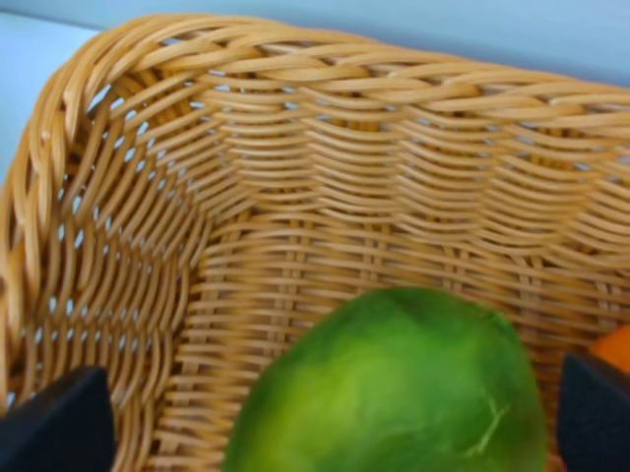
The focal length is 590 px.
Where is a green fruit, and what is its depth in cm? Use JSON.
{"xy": [394, 384], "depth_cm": 12.3}
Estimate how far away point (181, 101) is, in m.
0.153
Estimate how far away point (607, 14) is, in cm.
15.3
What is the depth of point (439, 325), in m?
0.130
